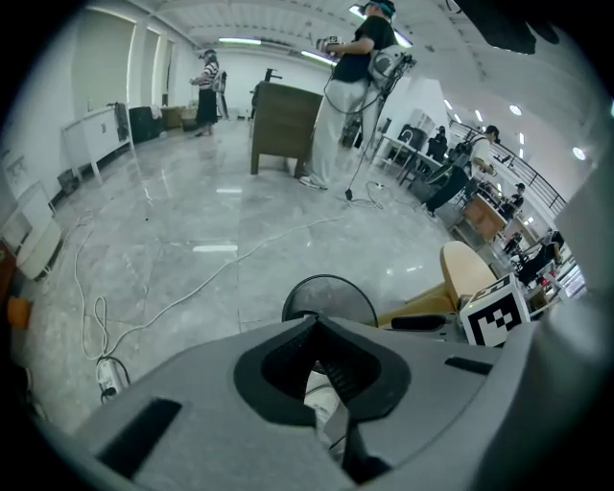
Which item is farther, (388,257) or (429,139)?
(429,139)

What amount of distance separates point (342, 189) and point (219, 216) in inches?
44.77

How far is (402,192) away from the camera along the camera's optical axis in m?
2.175

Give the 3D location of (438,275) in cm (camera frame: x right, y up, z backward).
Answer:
(104.3, -24.9, -95.7)

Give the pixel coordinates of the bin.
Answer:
[330,297]

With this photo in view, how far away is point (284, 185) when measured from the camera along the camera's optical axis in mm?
1131

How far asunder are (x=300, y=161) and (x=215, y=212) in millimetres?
811

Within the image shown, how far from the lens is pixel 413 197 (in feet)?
7.535

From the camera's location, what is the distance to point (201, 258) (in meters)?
0.543

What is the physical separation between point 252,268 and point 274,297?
0.532 feet

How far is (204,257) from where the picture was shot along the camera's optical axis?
0.550 meters

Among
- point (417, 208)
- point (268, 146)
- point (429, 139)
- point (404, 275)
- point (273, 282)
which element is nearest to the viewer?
point (273, 282)

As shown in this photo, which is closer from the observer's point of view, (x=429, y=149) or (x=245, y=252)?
(x=245, y=252)

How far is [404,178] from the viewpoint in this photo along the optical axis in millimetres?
2425

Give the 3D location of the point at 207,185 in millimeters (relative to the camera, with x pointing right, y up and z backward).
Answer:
(-758, 437, -879)

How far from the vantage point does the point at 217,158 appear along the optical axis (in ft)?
3.964

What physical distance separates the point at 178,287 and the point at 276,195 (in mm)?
820

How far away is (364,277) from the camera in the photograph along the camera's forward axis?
0.733 meters
